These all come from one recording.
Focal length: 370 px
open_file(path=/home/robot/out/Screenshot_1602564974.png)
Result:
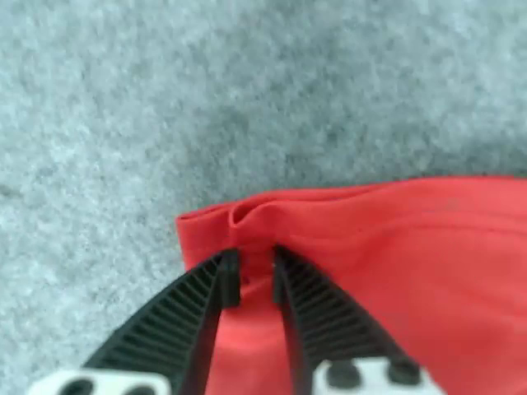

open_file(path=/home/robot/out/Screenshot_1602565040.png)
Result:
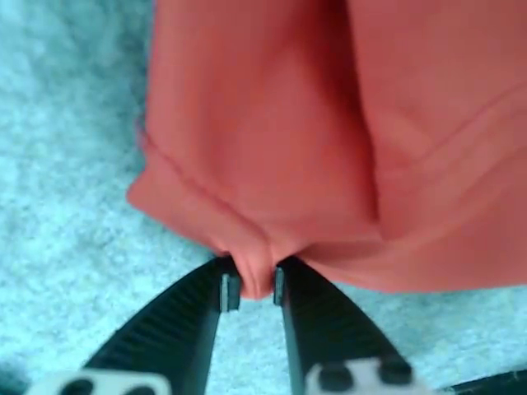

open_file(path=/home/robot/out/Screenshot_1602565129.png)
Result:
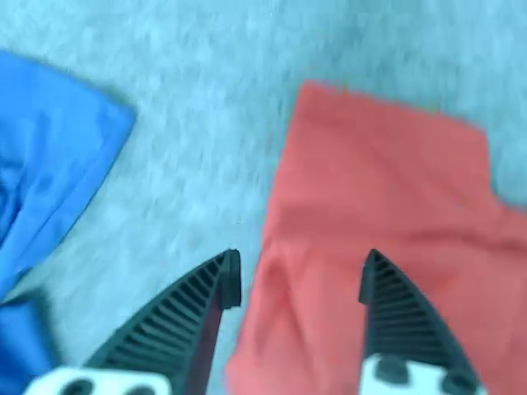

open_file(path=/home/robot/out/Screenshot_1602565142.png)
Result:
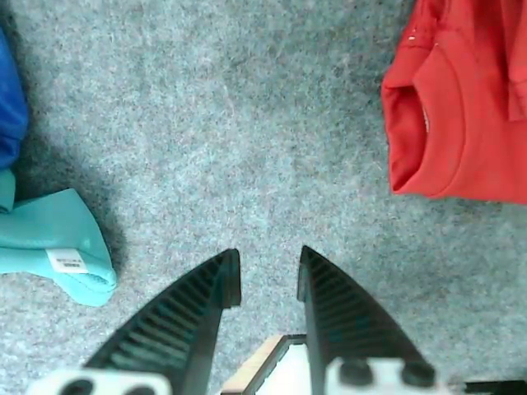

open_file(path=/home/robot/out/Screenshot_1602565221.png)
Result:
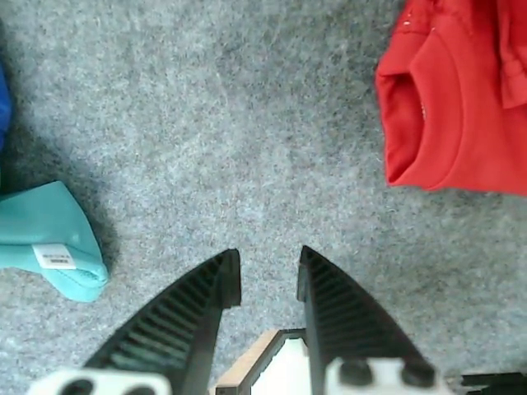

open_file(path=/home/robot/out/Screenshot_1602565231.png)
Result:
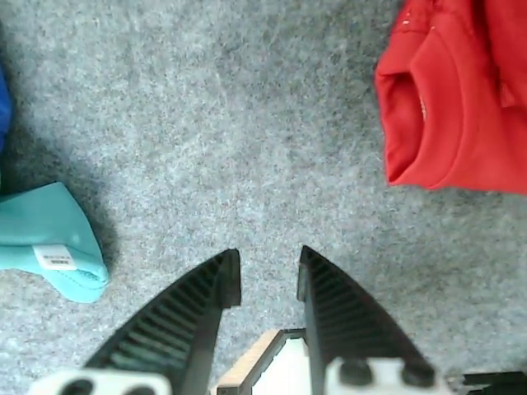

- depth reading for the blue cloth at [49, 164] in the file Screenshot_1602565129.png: 8.6 inches
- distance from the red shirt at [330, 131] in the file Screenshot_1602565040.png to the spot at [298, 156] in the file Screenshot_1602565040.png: 0.4 inches
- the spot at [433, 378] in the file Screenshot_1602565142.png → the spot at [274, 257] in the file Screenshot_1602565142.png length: 5.1 inches
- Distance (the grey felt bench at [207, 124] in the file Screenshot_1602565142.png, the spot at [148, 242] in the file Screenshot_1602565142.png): 2.8 inches
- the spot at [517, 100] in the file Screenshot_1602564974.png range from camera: 4.3 inches
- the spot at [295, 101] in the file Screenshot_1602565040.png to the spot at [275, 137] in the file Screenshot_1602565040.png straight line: 0.4 inches
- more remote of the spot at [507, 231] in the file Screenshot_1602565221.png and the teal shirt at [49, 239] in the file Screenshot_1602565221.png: the spot at [507, 231] in the file Screenshot_1602565221.png
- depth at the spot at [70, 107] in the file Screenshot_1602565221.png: 6.4 inches
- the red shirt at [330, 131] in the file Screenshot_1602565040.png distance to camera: 3.4 inches
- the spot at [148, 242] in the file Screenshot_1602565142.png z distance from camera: 7.7 inches
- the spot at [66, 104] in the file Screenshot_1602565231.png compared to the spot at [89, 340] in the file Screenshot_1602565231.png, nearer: the spot at [66, 104] in the file Screenshot_1602565231.png
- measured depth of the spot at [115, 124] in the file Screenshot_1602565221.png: 6.5 inches
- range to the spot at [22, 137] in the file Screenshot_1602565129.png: 8.8 inches
